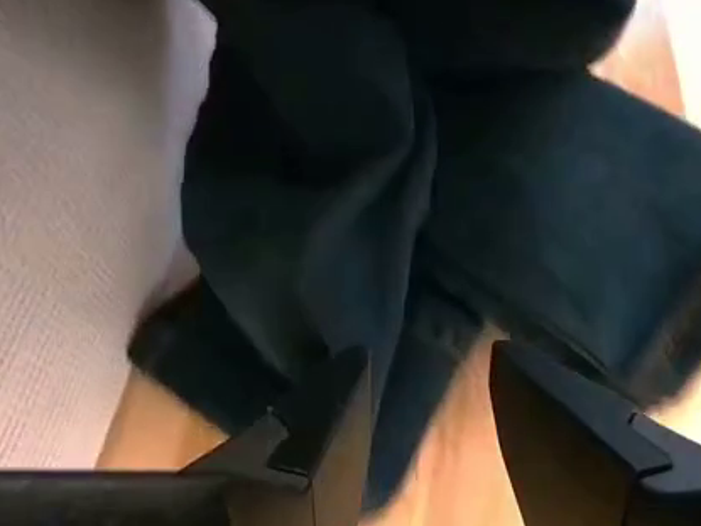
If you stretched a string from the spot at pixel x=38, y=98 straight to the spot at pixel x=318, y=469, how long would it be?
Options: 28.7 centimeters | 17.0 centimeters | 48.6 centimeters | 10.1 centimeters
17.0 centimeters

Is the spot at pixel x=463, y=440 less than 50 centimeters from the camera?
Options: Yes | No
Yes

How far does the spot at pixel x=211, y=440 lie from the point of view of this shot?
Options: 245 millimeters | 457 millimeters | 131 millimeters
245 millimeters

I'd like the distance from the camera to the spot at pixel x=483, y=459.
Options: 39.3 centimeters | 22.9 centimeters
22.9 centimeters

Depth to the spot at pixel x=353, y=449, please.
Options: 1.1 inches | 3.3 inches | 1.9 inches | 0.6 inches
3.3 inches

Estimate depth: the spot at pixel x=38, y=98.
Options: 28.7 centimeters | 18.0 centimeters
18.0 centimeters

